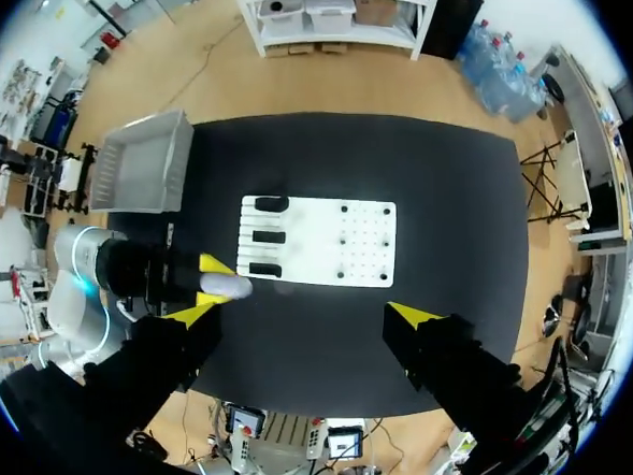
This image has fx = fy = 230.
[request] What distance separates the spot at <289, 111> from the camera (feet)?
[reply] 4.1
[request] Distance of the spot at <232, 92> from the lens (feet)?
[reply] 4.2
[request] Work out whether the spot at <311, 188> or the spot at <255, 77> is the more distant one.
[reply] spot at <255, 77>
